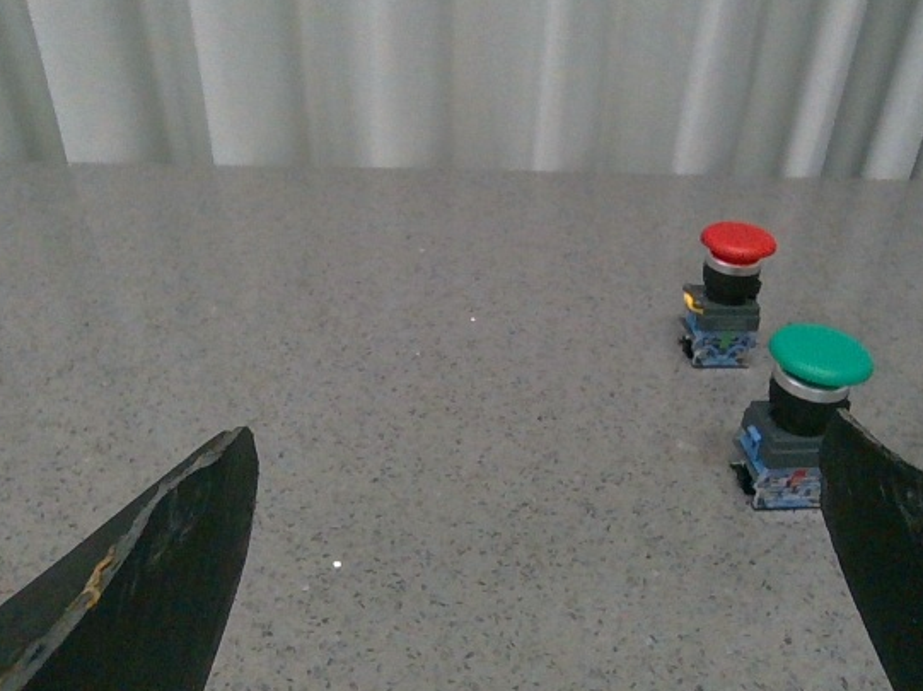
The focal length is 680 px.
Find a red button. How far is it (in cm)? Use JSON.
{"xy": [734, 243], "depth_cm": 35.4}
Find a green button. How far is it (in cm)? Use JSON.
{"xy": [823, 357], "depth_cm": 26.7}
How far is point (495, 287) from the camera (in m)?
0.469
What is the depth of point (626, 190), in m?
0.648
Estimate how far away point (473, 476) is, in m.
0.309
